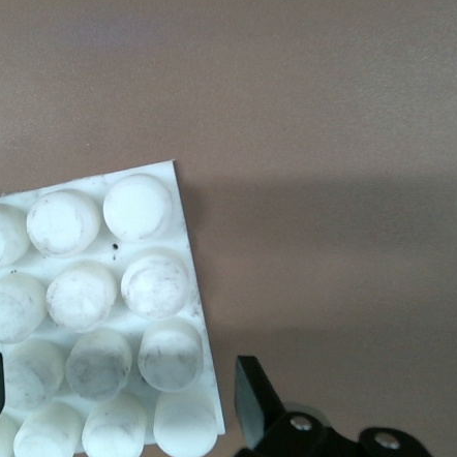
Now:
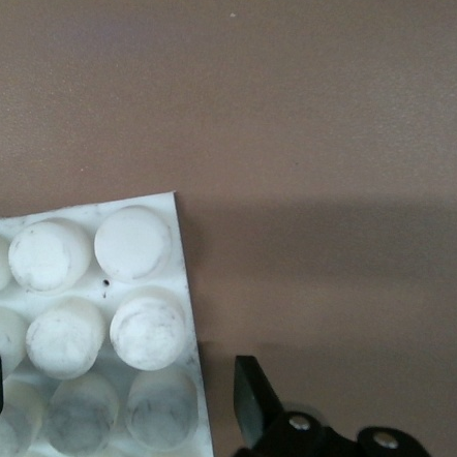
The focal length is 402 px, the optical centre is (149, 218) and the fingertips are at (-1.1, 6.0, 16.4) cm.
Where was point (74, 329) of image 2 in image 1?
[89, 287]
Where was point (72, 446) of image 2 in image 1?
[93, 391]
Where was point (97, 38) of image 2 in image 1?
[96, 21]
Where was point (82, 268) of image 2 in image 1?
[93, 232]
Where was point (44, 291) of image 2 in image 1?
[61, 253]
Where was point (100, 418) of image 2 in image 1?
[116, 365]
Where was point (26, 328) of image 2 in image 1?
[45, 289]
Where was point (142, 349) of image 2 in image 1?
[151, 301]
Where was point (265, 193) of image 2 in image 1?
[256, 158]
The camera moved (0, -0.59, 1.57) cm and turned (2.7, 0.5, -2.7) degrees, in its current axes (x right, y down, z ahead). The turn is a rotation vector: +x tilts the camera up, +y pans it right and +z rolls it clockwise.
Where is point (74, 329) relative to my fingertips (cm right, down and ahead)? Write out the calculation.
In image 1: (89, 287)
Lens distortion: small
Without the rotation = (89, 287) rotated by (-2.7, -0.5, 2.7) degrees = (81, 304)
Shift in y = 304 - 329 = -25 px
Pixels from centre = 304 - 218 = 86 px
Depth = (focal length · move down - pixels from centre · move ahead) / shift = (402 · (-0.59) - 86 · 1.57) / (-25) = (-237.18 - 135.02) / (-25) = -372.2 / (-25) = 14.9 cm
Right of the camera = (x - centre x) · depth / focal length = (74 - 149) · 14.9 / 402 = -2.8 cm
Down from the camera = (y - centre y) · depth / focal length = (329 - 218) · 14.9 / 402 = 4.1 cm
Offset = (right, down, depth) - fingertips = (-2.8, 4.1, 14.9) - (-1.1, 6.0, 16.4) = (-1.7, -1.9, -1.5) cm
Between the fingers? no
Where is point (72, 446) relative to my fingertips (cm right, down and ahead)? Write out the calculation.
In image 1: (93, 391)
Lens distortion: small
Without the rotation = (93, 391) rotated by (-2.7, -0.5, 2.7) degrees = (79, 411)
Shift in y = 411 - 446 = -35 px
Pixels from centre = 411 - 218 = 193 px
Depth = (focal length · move down - pixels from centre · move ahead) / shift = (402 · (-0.59) - 193 · 1.57) / (-35) = (-237.18 - 303.01) / (-35) = -540.19 / (-35) = 15.4 cm
Right of the camera = (x - centre x) · depth / focal length = (72 - 149) · 15.4 / 402 = -2.9 cm
Down from the camera = (y - centre y) · depth / focal length = (446 - 218) · 15.4 / 402 = 8.7 cm
Offset = (right, down, depth) - fingertips = (-2.9, 8.7, 15.4) - (-1.1, 6.0, 16.4) = (-1.8, 2.7, -1.0) cm
Between the fingers? no
